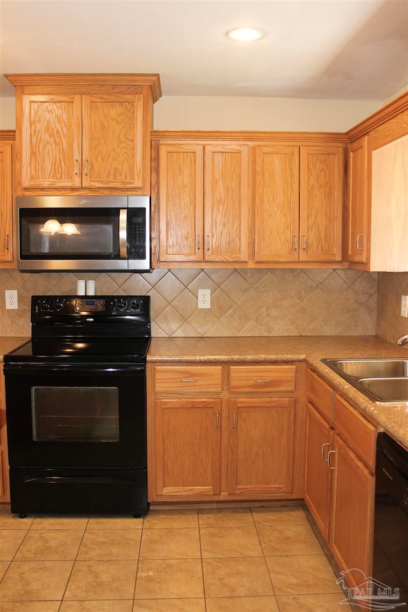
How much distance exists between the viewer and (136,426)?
2.75 metres

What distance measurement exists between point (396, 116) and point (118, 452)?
216cm

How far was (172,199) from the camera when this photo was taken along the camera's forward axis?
3004mm

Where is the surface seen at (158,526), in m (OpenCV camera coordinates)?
(-0.24, 1.15, 2.71)

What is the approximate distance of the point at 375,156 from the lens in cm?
266

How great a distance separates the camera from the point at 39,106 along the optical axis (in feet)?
9.49

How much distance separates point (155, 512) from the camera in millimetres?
2852

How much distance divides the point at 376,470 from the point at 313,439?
2.81ft

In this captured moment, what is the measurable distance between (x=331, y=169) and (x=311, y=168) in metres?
0.12

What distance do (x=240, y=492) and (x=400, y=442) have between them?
1.49m

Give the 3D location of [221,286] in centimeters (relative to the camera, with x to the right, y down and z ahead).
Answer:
(11, -12, 333)

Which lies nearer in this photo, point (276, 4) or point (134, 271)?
point (276, 4)

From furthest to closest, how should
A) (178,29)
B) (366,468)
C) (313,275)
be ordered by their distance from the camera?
(313,275) → (178,29) → (366,468)

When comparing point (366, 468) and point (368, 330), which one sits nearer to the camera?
point (366, 468)

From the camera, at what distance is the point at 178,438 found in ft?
9.23

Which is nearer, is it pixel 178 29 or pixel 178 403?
pixel 178 29

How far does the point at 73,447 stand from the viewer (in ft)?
9.03

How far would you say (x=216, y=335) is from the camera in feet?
11.0

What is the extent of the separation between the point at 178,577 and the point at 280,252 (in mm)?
1785

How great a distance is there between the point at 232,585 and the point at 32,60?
2698 mm

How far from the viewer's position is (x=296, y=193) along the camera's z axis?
3029 millimetres

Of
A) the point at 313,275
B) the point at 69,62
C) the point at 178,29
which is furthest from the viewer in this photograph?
the point at 313,275

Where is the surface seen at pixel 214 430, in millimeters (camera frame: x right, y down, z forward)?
(57, 681, 2824)
